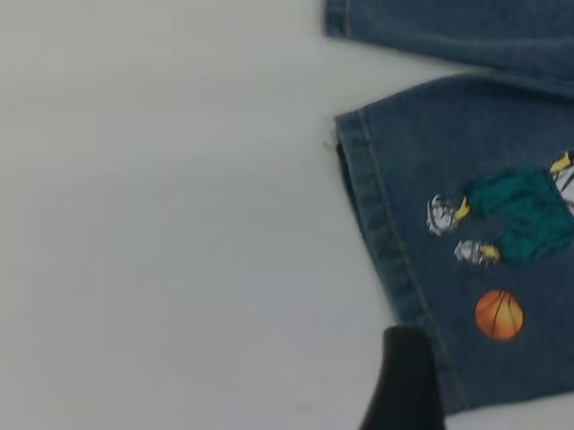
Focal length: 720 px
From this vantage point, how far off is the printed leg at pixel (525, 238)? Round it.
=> About 42 cm.
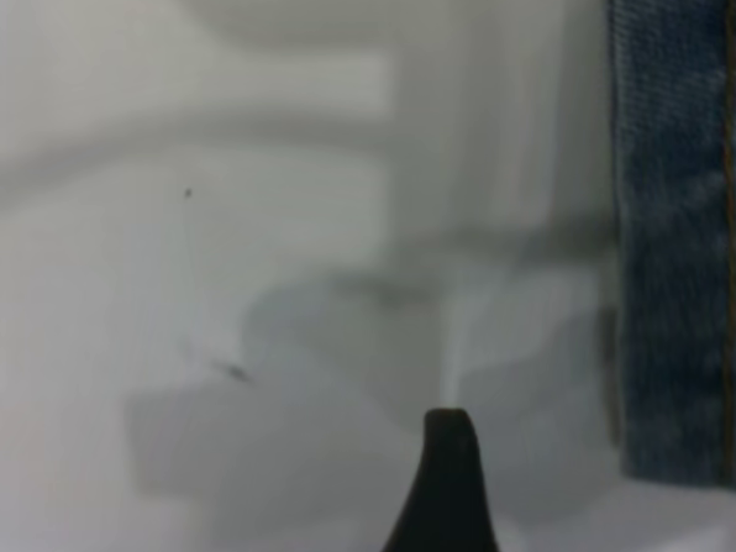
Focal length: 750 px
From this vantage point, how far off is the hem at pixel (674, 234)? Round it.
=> About 12 cm.
